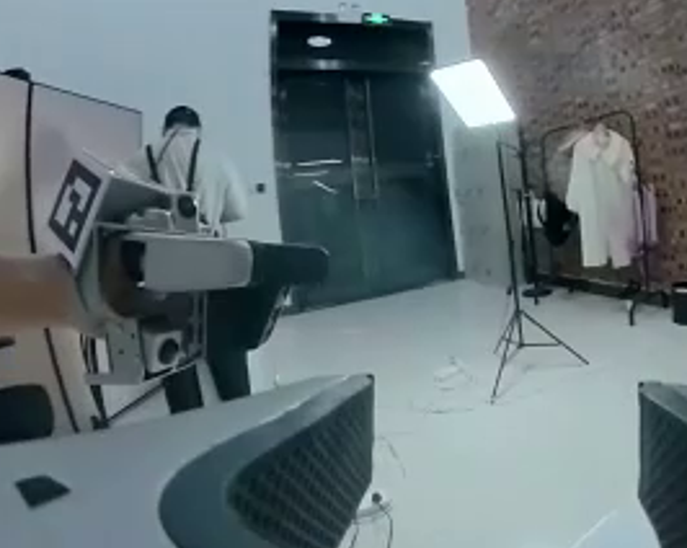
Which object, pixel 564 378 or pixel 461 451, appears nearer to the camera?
pixel 461 451

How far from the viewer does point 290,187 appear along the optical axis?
420.5cm

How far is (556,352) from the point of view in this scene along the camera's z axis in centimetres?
211.4

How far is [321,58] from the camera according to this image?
4022 millimetres

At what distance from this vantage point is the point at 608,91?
7.443 ft

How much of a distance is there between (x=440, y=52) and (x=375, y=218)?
2.160 m

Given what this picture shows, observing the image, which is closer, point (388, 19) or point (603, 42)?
point (603, 42)

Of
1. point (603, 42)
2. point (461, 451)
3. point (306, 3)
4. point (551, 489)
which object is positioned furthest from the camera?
point (306, 3)

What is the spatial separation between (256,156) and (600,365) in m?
3.618

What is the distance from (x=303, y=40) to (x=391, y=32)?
3.358ft

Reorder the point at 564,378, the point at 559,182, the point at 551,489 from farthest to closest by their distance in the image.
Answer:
the point at 559,182
the point at 564,378
the point at 551,489

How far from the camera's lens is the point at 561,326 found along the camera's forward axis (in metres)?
2.459

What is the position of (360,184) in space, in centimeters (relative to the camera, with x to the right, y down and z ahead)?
(15.7, -96.8, 432.9)

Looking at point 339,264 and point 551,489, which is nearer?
point 551,489

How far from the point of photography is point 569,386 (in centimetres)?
171.9

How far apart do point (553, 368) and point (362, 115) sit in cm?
337.1

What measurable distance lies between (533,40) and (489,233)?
207.1 centimetres

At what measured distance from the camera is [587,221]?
2.388 metres

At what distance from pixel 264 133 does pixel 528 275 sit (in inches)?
119.86

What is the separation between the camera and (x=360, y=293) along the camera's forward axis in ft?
14.805

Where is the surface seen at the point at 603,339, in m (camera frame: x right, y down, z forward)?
(1.556, 0.484, 2.084)

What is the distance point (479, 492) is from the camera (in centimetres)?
127.1

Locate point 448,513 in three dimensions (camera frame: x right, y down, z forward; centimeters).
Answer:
(28.5, 80.4, 122.2)
